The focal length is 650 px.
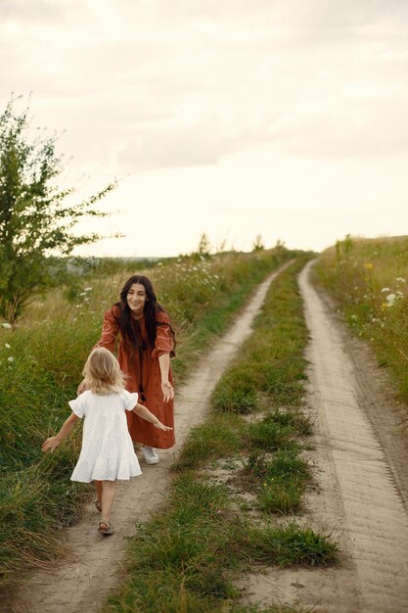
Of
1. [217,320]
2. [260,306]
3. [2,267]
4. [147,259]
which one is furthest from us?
[147,259]

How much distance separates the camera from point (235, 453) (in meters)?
6.09

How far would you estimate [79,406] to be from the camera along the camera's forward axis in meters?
4.77

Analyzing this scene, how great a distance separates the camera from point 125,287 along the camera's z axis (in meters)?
6.14

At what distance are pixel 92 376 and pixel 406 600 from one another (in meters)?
2.51

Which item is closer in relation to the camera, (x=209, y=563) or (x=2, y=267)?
(x=209, y=563)

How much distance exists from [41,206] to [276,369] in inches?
218

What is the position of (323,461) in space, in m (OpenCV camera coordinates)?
(1.10, 1.43, 5.99)

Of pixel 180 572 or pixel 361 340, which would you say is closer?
pixel 180 572

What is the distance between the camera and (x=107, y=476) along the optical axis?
15.2ft

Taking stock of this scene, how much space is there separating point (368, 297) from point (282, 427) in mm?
7925

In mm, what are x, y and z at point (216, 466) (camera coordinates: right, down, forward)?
(113, 1424, 5777)

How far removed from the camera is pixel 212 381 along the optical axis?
9.37 meters

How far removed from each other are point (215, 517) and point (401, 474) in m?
2.10

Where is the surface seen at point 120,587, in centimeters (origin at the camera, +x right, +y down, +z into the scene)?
(-49, 164, 380)

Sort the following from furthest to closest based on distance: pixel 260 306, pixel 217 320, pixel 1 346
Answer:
pixel 260 306 → pixel 217 320 → pixel 1 346

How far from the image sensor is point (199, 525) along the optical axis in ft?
14.7

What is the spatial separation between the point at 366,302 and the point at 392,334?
366cm

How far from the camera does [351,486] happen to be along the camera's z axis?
548 centimetres

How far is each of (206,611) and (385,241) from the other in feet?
80.7

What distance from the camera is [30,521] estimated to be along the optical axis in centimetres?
455

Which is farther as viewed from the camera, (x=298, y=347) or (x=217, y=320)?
(x=217, y=320)

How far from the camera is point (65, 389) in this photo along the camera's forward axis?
23.2 feet
